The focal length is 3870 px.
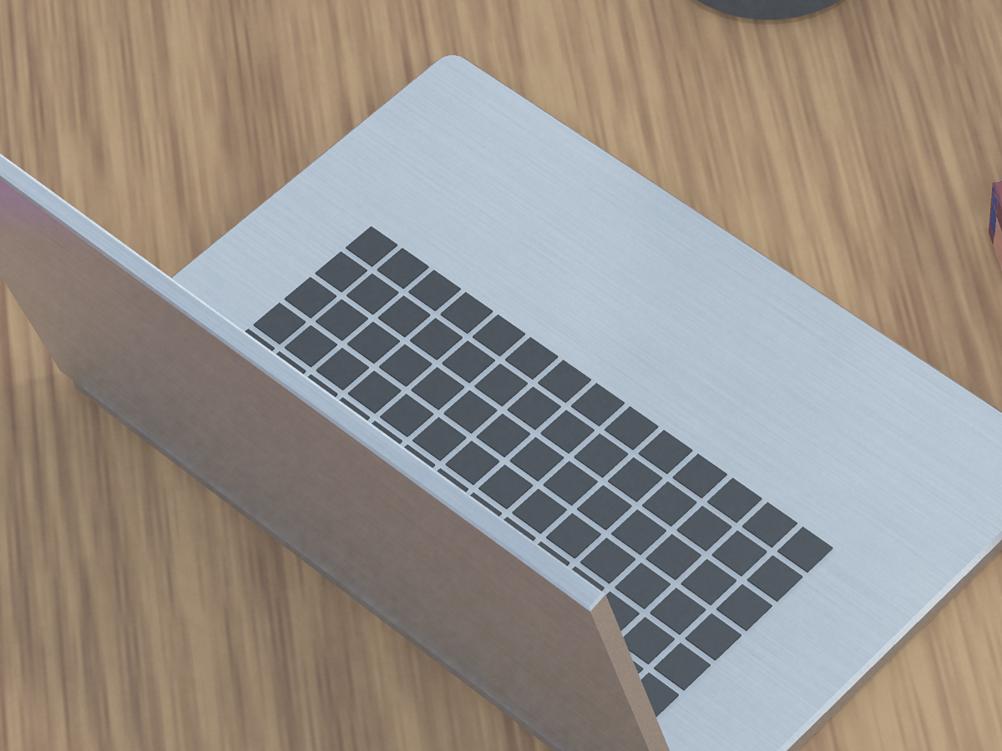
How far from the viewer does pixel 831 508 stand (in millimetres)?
1592

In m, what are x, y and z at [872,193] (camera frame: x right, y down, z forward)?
(0.164, -0.081, 1.711)

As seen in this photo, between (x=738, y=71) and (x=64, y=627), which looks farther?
(x=738, y=71)

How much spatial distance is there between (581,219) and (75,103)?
24.7 cm

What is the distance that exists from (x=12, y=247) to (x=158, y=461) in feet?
0.491

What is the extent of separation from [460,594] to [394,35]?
42.2cm

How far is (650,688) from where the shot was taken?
154.1cm

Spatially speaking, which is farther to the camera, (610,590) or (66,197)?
(66,197)

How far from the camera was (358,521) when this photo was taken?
1465 mm

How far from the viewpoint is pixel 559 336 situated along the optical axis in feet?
5.428

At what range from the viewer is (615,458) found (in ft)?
5.288

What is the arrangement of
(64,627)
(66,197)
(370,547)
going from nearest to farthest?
(370,547) → (64,627) → (66,197)

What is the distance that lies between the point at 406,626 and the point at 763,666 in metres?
0.144

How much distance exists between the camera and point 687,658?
1.549 meters

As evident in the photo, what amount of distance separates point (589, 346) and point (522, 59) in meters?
0.181

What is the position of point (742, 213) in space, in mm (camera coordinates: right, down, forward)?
(107, -72, 1708)

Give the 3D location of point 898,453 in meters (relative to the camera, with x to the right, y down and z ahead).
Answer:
(0.165, 0.032, 1.608)

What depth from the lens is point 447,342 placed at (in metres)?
1.654

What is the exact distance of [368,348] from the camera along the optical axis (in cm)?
165.4

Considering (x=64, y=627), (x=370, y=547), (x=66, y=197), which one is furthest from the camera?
(x=66, y=197)

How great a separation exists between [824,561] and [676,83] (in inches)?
11.08

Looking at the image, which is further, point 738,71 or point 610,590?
point 738,71

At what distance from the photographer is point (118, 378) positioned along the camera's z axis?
158.0cm
